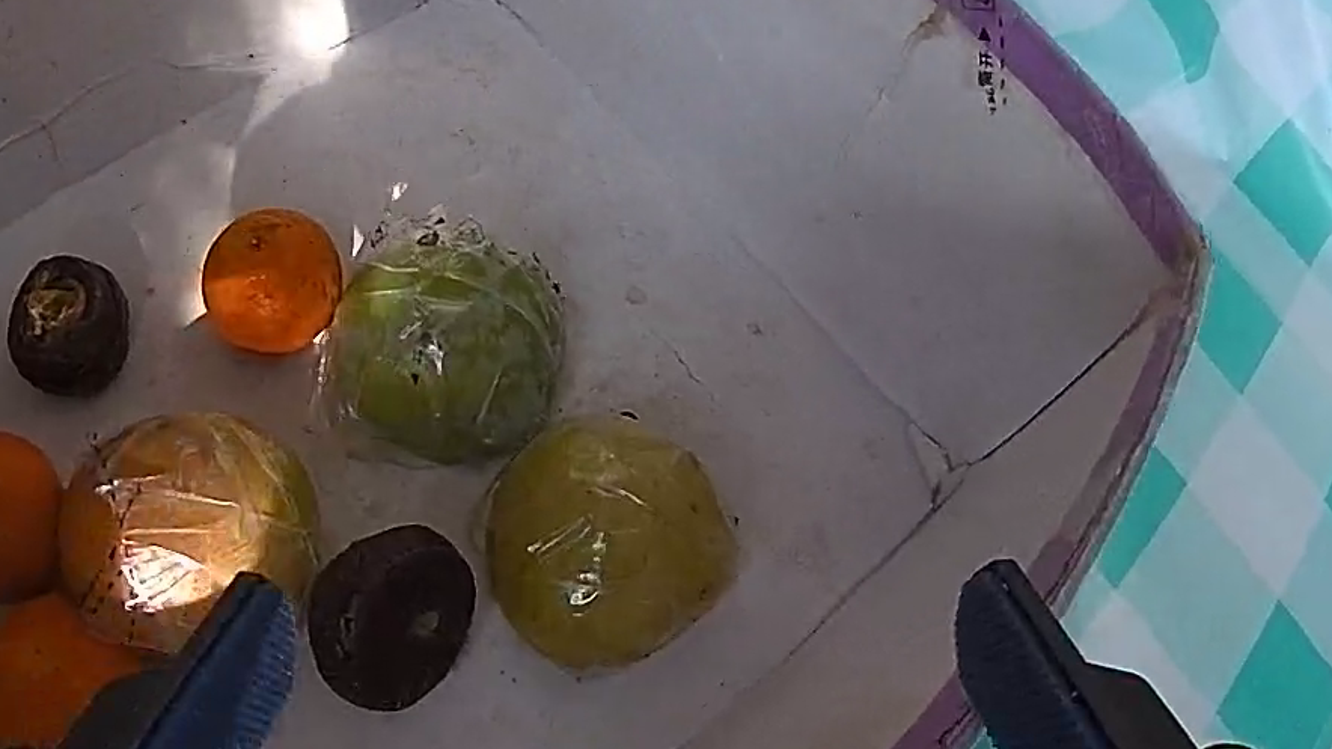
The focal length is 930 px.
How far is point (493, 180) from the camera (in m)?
0.280
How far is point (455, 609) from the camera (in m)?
0.201
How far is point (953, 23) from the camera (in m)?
0.200
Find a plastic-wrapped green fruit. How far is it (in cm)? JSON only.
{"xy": [607, 532], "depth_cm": 20.4}
